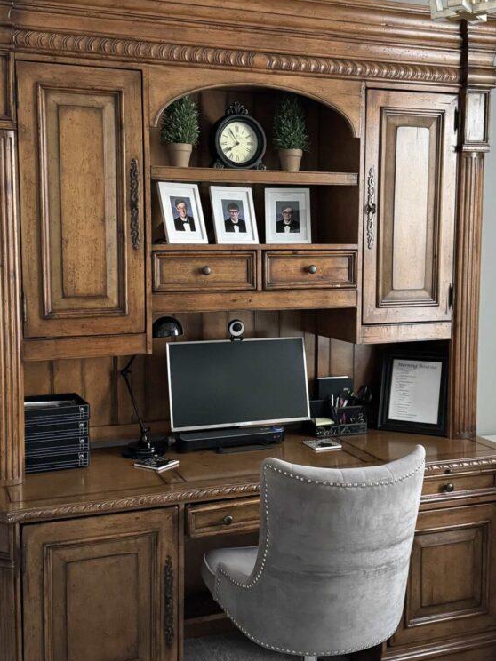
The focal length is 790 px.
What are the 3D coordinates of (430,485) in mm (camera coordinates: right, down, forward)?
(643, 545, 2780)

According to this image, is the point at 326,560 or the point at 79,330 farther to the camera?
the point at 79,330

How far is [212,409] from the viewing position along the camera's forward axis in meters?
2.94

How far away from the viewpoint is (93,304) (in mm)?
2552

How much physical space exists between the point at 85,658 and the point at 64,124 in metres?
1.65

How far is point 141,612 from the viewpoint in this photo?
2.49 m

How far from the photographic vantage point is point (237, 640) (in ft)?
10.2

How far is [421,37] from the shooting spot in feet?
9.24

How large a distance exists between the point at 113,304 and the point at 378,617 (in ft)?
4.12

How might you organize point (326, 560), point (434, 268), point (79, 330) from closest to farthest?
1. point (326, 560)
2. point (79, 330)
3. point (434, 268)

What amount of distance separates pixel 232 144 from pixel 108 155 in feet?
1.80

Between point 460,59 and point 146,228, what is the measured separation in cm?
135

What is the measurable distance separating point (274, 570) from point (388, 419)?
113cm

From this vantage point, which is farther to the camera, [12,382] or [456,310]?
[456,310]

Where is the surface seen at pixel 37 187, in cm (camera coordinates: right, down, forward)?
(-65, -44, 244)

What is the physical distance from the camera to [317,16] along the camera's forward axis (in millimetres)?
2666

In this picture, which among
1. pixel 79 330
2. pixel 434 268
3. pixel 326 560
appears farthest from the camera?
pixel 434 268

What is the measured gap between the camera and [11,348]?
7.97ft

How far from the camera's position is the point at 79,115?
248 cm

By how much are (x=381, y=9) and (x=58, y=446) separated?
1860 millimetres

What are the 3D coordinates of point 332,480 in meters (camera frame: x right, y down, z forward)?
(0.23, 0.40, 2.11)

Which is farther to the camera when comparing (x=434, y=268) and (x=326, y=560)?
(x=434, y=268)

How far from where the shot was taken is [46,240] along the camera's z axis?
247 centimetres
